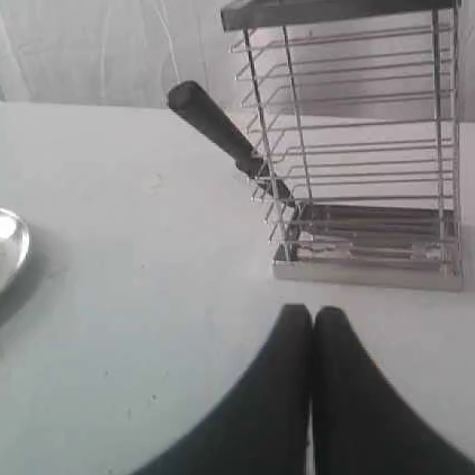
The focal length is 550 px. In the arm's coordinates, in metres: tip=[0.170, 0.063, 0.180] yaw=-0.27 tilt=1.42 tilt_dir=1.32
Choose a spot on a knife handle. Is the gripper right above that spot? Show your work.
Knife handle: at (214, 125)
Where the gripper would land: below the image
Gap right in the image ≈ -0.069 m
Gap up in the image ≈ 0.264 m
Image right, in the arm's axes = (cos(yaw), sin(yaw)) = (cos(-0.27), sin(-0.27)) = (0.964, -0.267)
Image up, in the arm's axes = (-sin(yaw), cos(yaw)) = (0.267, 0.964)
Move = gap right * image right + gap up * image up = -0.069 * (0.964, -0.267) + 0.264 * (0.267, 0.964) = (0.004, 0.273) m
Goal = tip + move = (0.170, 0.063) + (0.004, 0.273) = (0.174, 0.336) m
Length of the move = sqrt(0.004^2 + 0.273^2) = 0.273 m
Lined up (within 0.02 m)? 0.273 >= 0.02, so no
